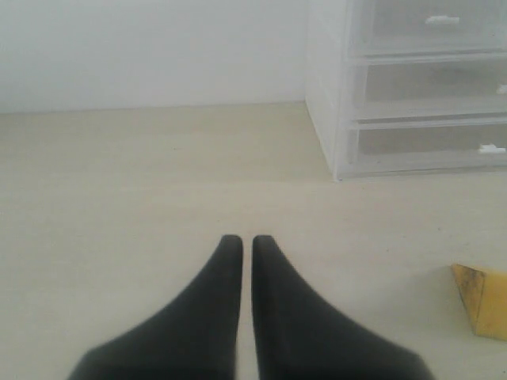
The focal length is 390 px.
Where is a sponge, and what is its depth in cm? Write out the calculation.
Pixel: (482, 301)
Opposite edges: (479, 268), (479, 335)
Span in the image = 335 - 268 = 67 px
True span ~ 5.1 cm
Depth = focal length * true span / span in the image = 390 * 5.1 / 67 = 29.7 cm
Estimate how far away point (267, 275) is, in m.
0.090
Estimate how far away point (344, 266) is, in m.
0.368
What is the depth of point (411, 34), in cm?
40.0
